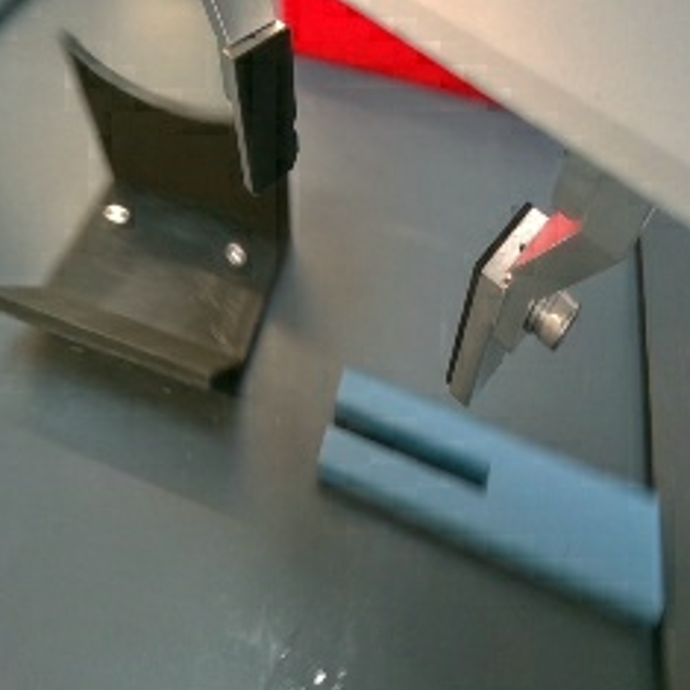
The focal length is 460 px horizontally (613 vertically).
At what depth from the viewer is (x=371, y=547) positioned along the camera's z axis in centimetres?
20.7

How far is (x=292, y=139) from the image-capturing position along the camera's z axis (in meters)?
0.172

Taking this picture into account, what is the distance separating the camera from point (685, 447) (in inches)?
8.48

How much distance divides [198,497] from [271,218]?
126 mm

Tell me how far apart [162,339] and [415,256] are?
14.9 cm

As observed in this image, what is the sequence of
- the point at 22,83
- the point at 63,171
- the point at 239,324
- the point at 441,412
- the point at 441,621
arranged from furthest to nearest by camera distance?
the point at 22,83, the point at 63,171, the point at 239,324, the point at 441,412, the point at 441,621

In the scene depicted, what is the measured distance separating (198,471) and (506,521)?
142 mm

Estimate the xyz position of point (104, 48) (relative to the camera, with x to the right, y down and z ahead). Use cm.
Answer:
(-19.0, -17.6, 35.6)

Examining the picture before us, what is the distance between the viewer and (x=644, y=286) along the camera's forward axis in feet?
0.889

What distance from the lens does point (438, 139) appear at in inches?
12.94

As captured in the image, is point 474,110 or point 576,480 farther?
point 474,110

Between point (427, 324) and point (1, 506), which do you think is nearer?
point (1, 506)

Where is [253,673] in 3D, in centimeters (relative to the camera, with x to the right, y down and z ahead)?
(-3.7, 10.0, 18.3)

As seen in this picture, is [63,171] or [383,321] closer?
[383,321]

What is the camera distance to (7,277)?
25.8 centimetres

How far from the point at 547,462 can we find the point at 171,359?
0.174 metres

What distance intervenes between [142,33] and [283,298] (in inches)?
9.35

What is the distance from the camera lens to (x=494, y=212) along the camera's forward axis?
0.300 meters

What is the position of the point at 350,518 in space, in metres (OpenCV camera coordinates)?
(0.003, 0.060, 0.212)

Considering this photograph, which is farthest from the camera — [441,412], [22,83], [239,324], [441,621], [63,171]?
[22,83]

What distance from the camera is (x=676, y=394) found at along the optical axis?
229 millimetres

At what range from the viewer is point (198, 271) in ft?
0.847

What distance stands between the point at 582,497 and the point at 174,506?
0.610ft
